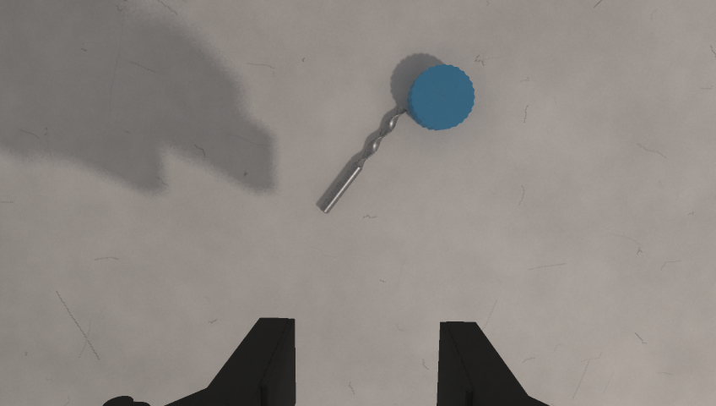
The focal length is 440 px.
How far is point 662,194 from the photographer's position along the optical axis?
22.2cm

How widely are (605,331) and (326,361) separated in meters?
0.15

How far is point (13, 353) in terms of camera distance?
227 millimetres

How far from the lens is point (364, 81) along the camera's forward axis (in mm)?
212

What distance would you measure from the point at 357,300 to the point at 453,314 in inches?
2.00

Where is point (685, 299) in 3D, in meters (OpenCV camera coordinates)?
(0.172, 0.050, 0.229)

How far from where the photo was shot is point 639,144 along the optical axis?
218 mm

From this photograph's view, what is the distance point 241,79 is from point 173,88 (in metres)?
0.03

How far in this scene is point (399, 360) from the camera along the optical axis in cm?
23.1

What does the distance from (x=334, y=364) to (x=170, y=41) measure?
181mm

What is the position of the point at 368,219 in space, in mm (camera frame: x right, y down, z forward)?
(5, 8, 221)

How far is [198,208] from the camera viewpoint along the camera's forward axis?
219 millimetres

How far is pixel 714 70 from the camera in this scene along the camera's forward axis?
0.702 feet

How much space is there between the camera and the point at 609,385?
0.772ft
